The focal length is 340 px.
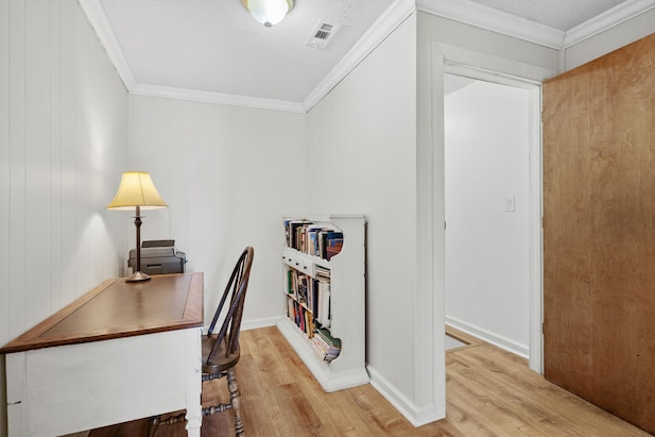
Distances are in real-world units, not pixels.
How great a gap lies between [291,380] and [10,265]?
1696 millimetres

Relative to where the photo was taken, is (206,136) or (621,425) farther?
(206,136)

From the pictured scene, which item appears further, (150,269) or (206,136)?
(206,136)

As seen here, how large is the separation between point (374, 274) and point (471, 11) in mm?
1628

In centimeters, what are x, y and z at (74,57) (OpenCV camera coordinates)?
(-120, -76, 164)

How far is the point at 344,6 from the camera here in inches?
74.4

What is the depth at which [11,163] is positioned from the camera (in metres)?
1.10

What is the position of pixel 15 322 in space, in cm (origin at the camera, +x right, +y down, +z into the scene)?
(-99, 33, 109)

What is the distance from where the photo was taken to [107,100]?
2252 millimetres

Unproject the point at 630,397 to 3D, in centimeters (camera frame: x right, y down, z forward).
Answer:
(154, 91, 176)

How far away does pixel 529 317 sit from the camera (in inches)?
97.4

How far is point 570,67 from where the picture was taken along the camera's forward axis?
2221mm

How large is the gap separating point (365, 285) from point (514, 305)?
50.7 inches

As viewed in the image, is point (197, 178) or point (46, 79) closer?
point (46, 79)

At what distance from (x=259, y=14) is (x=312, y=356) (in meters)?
2.19

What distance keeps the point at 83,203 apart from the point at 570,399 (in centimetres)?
288

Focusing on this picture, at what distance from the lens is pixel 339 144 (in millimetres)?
2776

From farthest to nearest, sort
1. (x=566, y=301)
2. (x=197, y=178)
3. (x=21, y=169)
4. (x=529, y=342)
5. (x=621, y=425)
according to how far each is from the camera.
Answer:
1. (x=197, y=178)
2. (x=529, y=342)
3. (x=566, y=301)
4. (x=621, y=425)
5. (x=21, y=169)

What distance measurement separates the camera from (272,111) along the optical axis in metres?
3.43

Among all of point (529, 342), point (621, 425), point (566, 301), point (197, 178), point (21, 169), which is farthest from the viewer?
point (197, 178)

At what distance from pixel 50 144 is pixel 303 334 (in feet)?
6.92

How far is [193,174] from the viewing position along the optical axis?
10.3 feet

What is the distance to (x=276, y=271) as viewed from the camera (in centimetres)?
345
